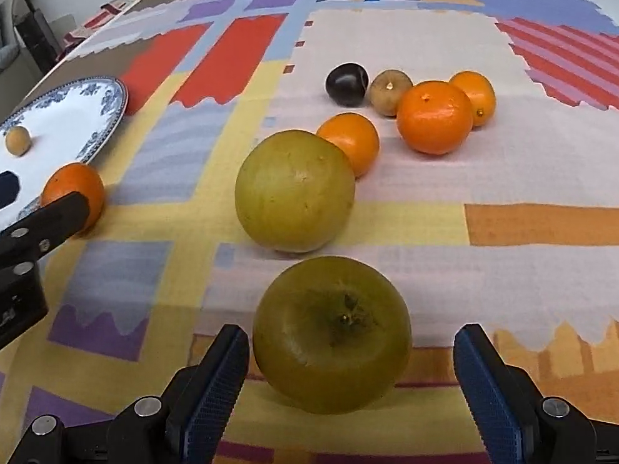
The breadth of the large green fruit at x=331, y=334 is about 1.8 inches.
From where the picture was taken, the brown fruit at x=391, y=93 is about 8.2 inches away.
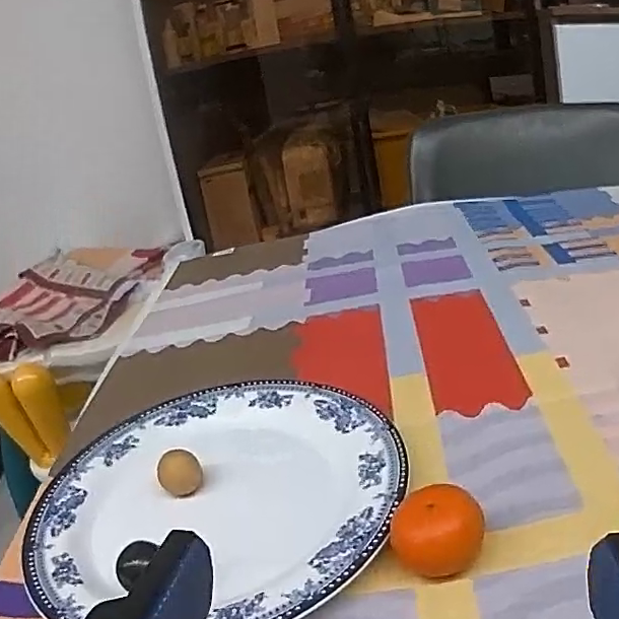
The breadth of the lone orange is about 1.6 inches.
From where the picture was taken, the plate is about 12.5 inches away.
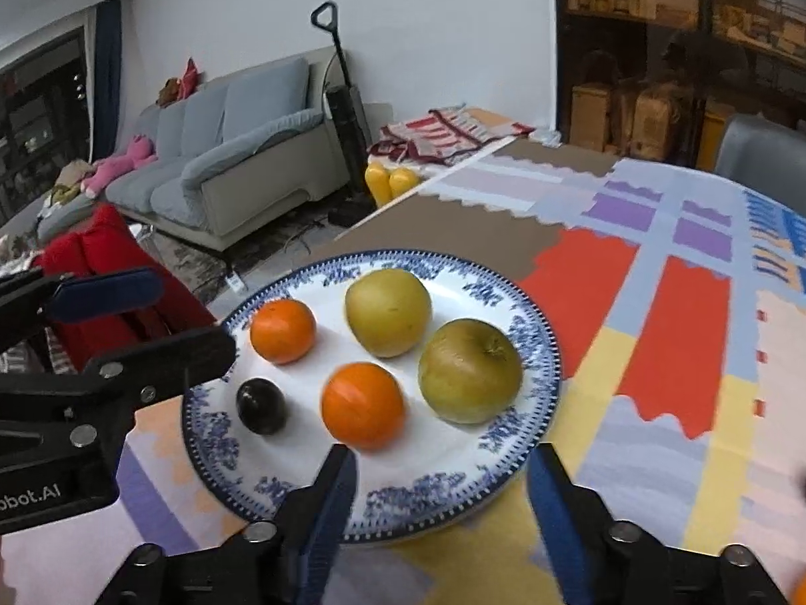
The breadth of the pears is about 1.8 inches.
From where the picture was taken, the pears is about 8.2 inches away.
